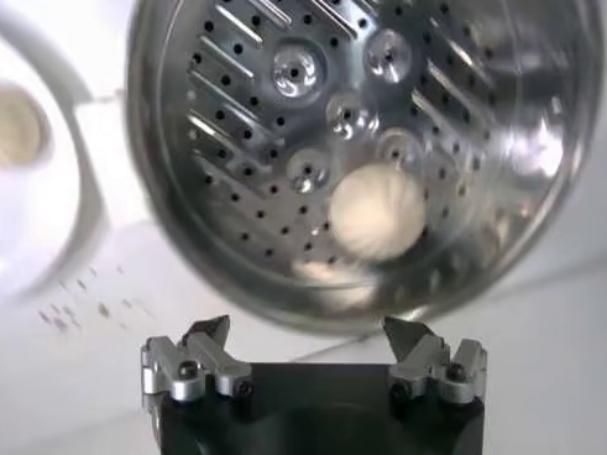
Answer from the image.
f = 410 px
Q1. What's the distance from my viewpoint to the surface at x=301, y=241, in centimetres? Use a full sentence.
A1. The surface at x=301, y=241 sits 34.3 cm from the camera.

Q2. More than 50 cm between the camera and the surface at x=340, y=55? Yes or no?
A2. No.

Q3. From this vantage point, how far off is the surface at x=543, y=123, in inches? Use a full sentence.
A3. Seen from the camera, the surface at x=543, y=123 lies at a depth of 11.9 in.

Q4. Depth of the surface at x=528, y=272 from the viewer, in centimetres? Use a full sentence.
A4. The surface at x=528, y=272 is at a depth of 57.3 cm.

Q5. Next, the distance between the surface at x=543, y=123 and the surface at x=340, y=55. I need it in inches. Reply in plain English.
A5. Straight-line distance, the surface at x=543, y=123 to the surface at x=340, y=55: 6.1 in.

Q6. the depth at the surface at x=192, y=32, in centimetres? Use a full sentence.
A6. From the viewpoint of this photo, the surface at x=192, y=32 is 27.9 cm away.

